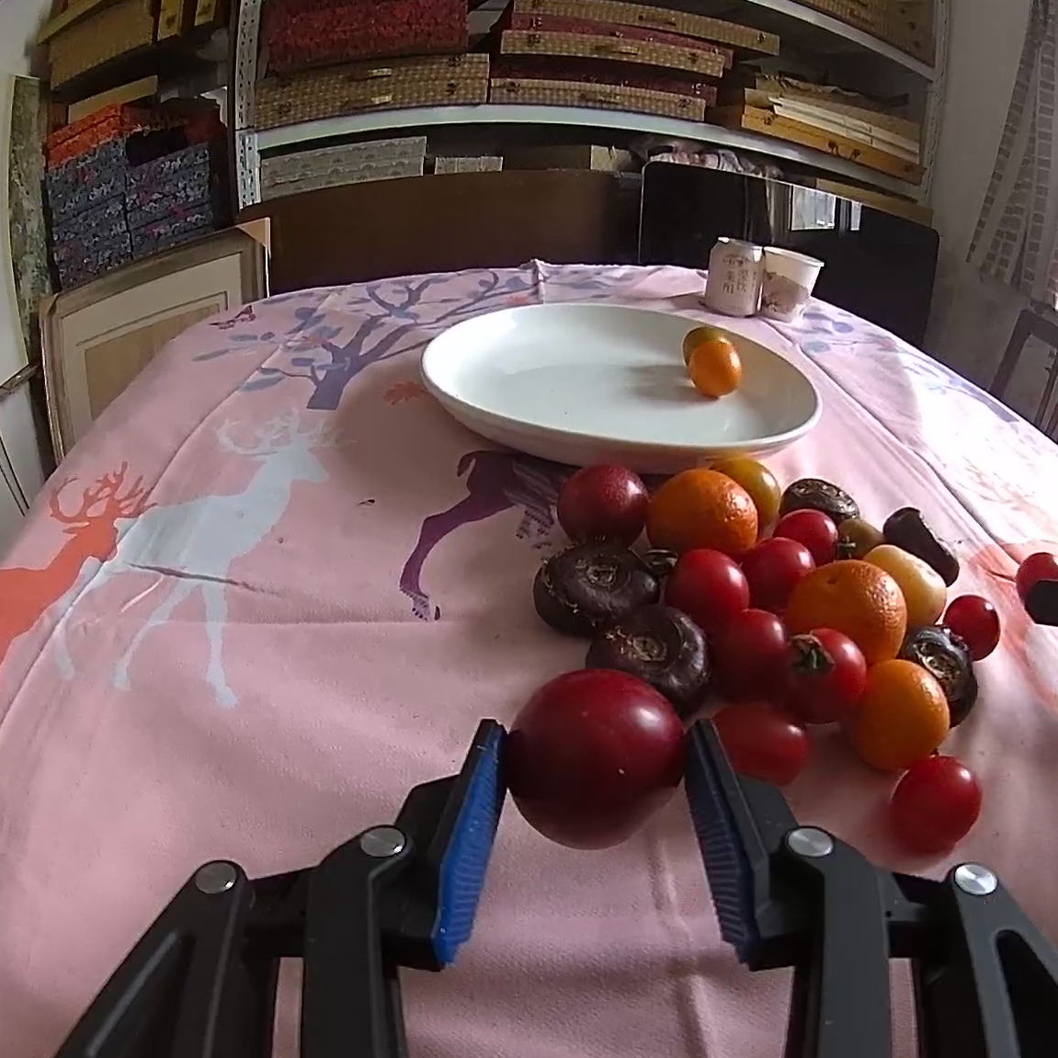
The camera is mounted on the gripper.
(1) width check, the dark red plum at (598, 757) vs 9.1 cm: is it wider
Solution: no
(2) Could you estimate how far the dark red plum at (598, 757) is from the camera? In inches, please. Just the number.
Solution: 4.1
